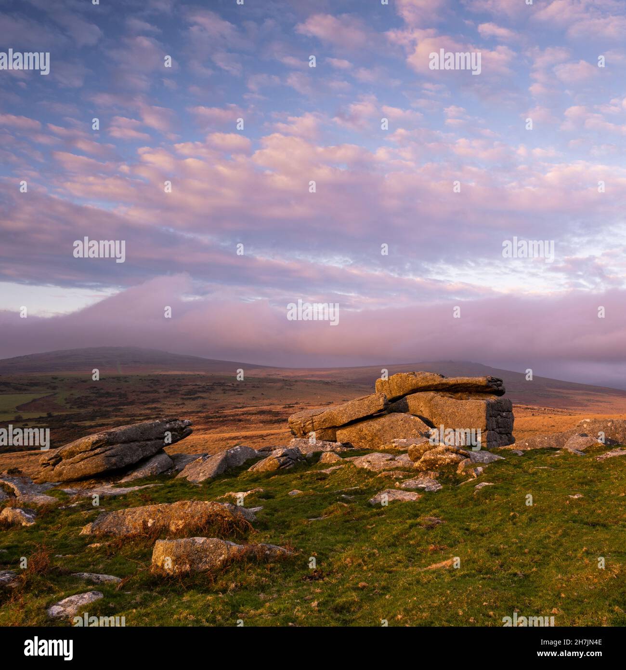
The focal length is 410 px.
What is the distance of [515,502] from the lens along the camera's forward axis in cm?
2247

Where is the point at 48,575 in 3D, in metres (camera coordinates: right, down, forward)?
(-9.79, 8.92, 15.38)

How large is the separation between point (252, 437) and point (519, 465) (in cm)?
5107

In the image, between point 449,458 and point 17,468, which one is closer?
point 449,458

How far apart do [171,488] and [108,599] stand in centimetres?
2065

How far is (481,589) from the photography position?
13.4 metres

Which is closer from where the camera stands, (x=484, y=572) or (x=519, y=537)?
(x=484, y=572)

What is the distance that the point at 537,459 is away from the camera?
31.5 m

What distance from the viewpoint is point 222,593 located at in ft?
46.4

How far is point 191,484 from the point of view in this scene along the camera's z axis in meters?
34.5

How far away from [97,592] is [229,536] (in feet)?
20.6

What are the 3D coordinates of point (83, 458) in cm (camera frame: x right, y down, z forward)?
(-2191, 1177, 3950)

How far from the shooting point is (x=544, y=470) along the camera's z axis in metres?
28.0

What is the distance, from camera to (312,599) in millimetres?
13727

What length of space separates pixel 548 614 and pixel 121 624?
40.6 ft

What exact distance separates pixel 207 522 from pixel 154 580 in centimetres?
424

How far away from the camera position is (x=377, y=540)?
62.8 ft

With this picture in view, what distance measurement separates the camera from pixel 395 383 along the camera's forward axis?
49125 mm

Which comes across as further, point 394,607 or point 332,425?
point 332,425

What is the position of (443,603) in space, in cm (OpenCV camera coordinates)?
(398, 817, 1262)
